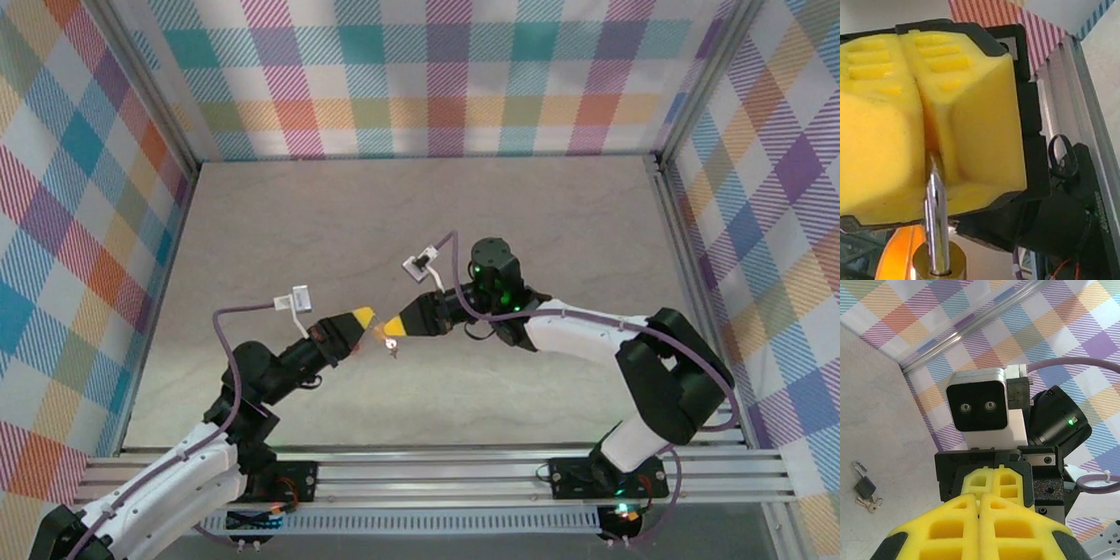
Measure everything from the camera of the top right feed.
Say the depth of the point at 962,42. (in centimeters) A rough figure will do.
Approximately 13 centimeters.
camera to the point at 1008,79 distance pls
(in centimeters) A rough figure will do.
Its depth is about 11 centimeters.
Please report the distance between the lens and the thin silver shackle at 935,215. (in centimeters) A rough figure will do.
Somewhere near 8 centimeters.
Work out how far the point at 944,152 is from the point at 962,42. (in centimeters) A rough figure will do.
It comes to 5 centimeters.
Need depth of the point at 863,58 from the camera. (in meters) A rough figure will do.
It's about 0.12 meters away.
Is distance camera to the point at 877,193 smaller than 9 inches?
yep
